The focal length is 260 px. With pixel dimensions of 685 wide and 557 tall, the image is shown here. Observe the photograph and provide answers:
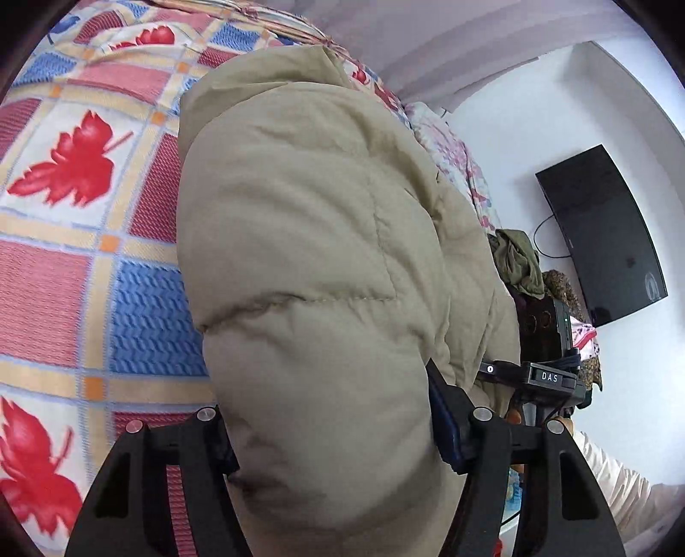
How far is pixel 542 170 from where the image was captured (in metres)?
0.869

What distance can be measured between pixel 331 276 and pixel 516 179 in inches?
52.65

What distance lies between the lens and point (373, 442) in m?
0.076

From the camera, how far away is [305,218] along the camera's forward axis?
8.6 centimetres

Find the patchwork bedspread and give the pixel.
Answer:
[64, 266]

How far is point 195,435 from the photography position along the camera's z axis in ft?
0.215

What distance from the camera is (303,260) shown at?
0.082m

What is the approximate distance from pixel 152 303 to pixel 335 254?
199mm

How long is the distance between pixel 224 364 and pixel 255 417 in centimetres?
2.1

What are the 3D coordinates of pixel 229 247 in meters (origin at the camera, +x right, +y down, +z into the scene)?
(-0.038, -0.015, 0.080)

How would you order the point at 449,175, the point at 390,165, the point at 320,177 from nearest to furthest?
the point at 320,177 < the point at 390,165 < the point at 449,175

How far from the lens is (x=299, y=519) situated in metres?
0.064

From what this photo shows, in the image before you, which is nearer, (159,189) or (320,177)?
(320,177)

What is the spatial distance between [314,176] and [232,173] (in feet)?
0.103

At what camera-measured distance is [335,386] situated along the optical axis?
76 millimetres

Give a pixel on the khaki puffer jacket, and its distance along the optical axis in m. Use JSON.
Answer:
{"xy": [309, 257], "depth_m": 0.083}

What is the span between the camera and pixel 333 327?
0.265 ft

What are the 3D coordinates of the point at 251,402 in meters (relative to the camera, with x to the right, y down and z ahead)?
(-0.029, 0.034, 0.075)
